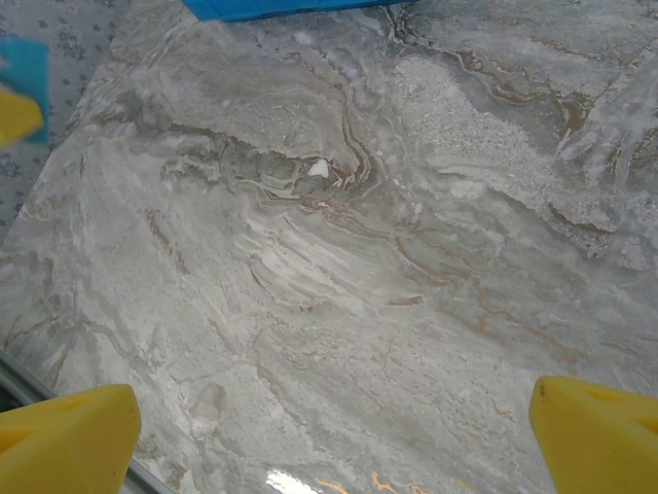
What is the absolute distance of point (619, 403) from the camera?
0.074 metres

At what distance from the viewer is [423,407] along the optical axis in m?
0.253

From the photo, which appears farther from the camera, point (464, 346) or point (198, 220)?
point (198, 220)

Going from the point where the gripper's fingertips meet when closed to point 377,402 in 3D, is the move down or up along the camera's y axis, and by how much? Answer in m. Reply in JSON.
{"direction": "down", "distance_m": 0.068}

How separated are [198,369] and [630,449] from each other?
1.093 ft

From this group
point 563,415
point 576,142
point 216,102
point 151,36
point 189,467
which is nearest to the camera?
point 563,415

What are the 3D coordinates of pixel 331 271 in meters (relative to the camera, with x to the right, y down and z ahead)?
(0.001, 0.019, 0.319)

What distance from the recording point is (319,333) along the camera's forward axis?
305mm

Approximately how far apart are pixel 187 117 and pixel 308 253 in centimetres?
27.6

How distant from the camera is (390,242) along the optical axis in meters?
0.304

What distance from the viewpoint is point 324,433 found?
0.905 feet

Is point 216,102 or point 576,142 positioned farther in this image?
point 216,102

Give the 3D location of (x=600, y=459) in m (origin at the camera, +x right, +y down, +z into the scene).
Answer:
(0.049, 0.038, 0.071)

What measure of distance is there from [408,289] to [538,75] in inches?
7.32

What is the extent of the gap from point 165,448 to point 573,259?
341 millimetres

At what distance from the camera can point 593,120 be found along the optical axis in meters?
0.265

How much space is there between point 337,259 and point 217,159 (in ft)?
0.666

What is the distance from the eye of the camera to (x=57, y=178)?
1.959 ft

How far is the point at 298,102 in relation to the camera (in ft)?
1.332

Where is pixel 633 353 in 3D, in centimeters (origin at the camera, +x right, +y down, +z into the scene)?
(16.3, 5.7, 21.3)

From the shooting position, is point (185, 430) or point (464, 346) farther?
point (185, 430)

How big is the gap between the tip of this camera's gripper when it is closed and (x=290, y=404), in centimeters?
21.9

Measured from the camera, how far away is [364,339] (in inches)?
11.29

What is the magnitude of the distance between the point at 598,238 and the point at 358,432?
0.194m

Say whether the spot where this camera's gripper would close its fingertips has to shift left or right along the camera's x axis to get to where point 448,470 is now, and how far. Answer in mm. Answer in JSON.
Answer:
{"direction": "right", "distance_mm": 68}

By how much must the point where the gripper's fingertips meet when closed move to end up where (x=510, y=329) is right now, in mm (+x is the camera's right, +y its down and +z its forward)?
(109, 15, 152)

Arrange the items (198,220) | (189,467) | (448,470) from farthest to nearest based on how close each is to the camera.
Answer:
(198,220), (189,467), (448,470)
